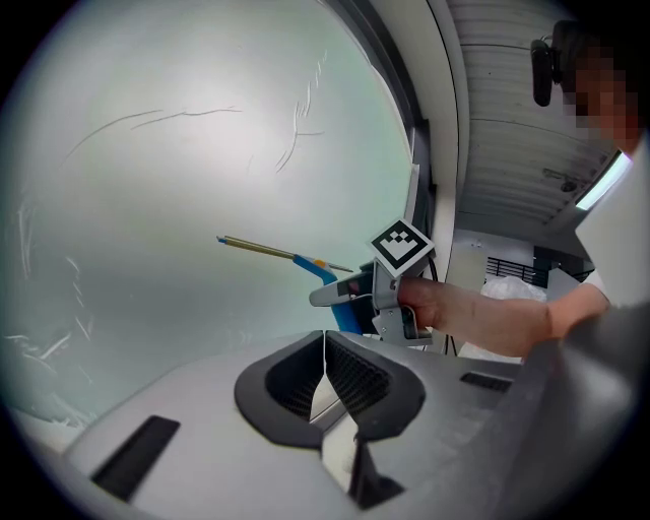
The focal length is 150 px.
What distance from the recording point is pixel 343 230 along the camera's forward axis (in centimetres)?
39.5

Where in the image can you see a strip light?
[601, 182]

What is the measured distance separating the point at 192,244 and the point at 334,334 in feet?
0.638

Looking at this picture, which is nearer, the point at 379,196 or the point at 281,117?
the point at 281,117

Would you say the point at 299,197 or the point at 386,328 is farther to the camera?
the point at 299,197

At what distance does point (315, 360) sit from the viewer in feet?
0.303

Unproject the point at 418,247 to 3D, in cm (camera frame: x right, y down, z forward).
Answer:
(11.8, -1.3, 16.8)

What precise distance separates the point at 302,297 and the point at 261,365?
26.9 centimetres

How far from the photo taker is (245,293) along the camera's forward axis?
22.7 centimetres

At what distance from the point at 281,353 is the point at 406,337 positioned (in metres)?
0.166

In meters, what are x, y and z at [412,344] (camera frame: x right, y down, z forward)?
(0.113, 0.108, 0.160)

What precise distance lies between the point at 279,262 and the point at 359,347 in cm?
21.5

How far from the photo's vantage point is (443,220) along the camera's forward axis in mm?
1496

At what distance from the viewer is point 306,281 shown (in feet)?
1.075

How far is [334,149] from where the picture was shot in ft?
1.018

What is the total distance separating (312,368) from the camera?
8.8 centimetres

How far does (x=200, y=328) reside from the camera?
0.178 metres

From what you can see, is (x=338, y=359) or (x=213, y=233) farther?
(x=213, y=233)
